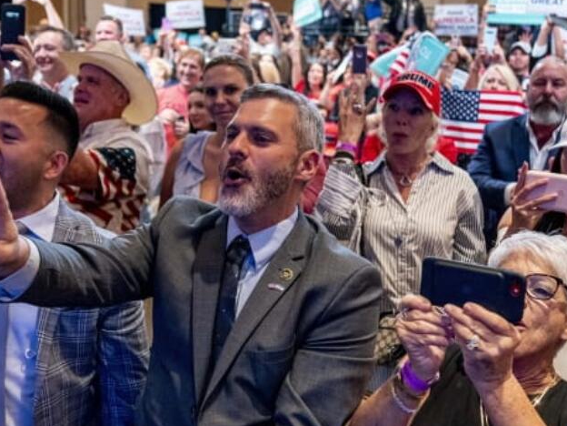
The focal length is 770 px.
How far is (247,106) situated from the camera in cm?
158

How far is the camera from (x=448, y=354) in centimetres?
163

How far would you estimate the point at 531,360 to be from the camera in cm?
152

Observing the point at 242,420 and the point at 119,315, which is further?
the point at 119,315

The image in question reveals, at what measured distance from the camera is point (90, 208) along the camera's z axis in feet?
8.42

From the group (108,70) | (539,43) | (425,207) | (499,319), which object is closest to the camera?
(499,319)

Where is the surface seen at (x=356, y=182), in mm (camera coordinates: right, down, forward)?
(226, -95, 2404)

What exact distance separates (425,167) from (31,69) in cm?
146

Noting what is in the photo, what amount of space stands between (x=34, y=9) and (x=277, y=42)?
848 cm

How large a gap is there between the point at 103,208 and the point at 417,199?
1.04 m

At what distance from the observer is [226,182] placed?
4.96ft

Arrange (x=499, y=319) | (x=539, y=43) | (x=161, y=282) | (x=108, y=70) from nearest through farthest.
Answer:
(x=499, y=319) → (x=161, y=282) → (x=108, y=70) → (x=539, y=43)

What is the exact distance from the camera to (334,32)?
34.8 feet

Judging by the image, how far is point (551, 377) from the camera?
1.56 metres

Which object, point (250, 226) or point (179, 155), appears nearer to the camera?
point (250, 226)

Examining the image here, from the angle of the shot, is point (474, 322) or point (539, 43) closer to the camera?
point (474, 322)

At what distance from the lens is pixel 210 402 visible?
143cm

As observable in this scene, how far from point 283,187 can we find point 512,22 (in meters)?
5.97

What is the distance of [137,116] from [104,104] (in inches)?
6.8

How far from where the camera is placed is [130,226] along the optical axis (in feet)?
8.78

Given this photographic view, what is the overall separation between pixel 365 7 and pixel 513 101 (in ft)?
20.1

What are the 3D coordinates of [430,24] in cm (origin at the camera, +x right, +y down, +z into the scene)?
(298, -384, 1572)

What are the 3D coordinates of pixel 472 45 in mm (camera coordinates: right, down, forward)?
(2900, -2559, 11869)
